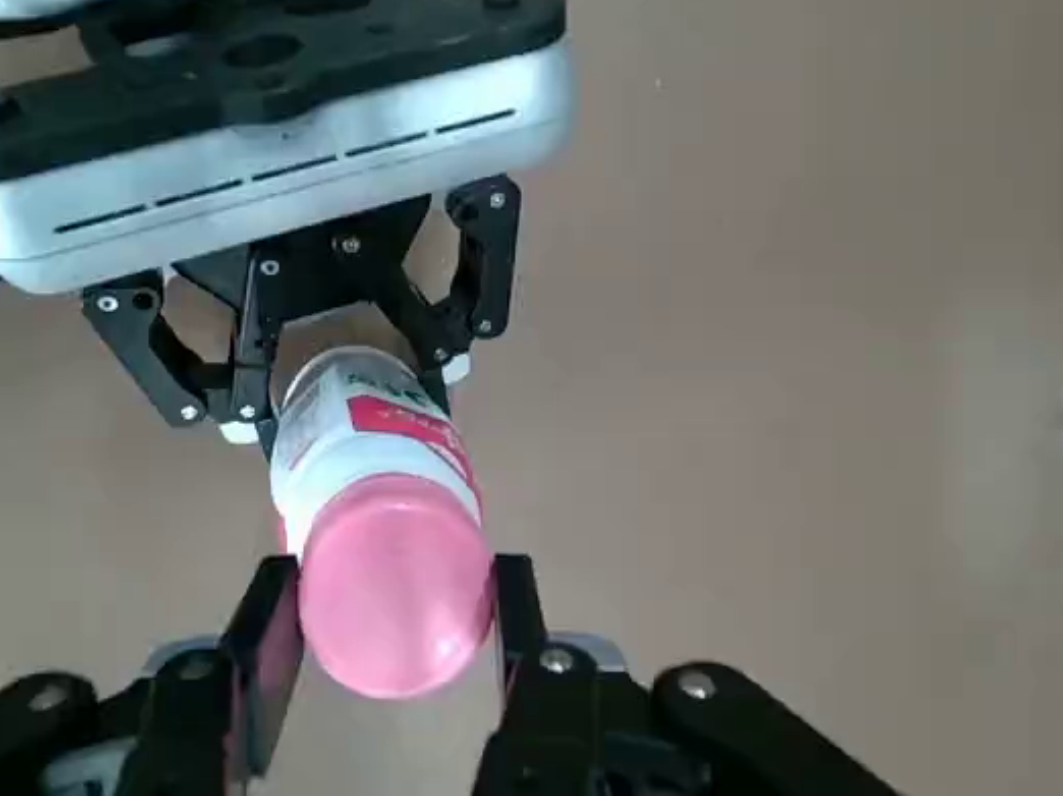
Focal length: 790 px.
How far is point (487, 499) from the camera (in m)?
0.36
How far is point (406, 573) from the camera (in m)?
0.14
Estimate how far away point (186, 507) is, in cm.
33.7
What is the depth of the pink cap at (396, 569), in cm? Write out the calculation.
Actual span ≈ 4.0 cm
Edges: (396, 475), (396, 697)
Apparent span = 697 − 475 = 222 px
Distance = focal length × actual span / apparent span = 790 × 4.0 / 222 = 14.2 cm
